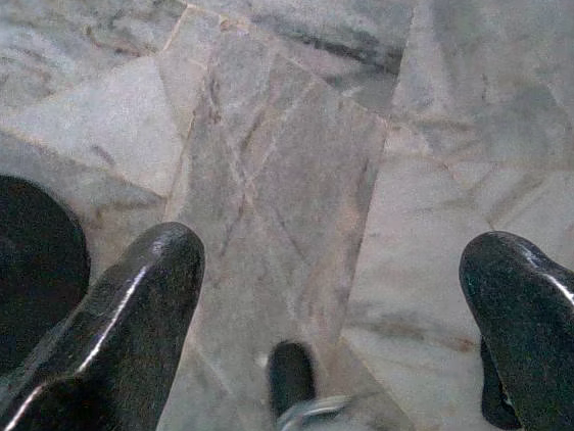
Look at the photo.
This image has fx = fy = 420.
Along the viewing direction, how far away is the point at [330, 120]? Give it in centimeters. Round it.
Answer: 69
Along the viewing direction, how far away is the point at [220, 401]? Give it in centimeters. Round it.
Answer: 64
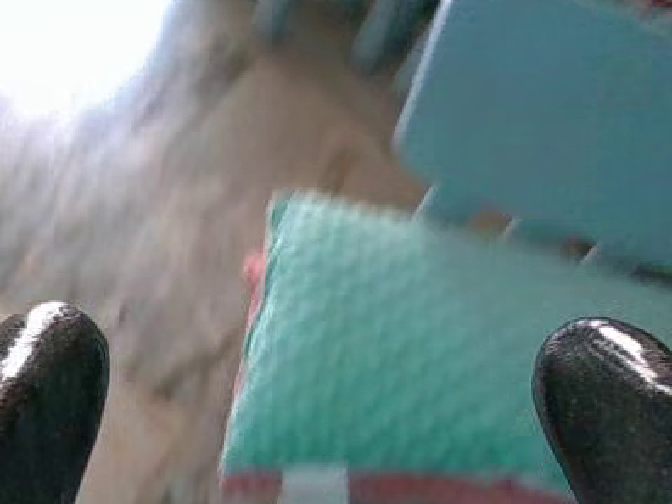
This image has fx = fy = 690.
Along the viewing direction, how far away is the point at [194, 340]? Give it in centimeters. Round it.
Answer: 100
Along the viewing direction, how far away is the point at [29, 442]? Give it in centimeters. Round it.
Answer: 7
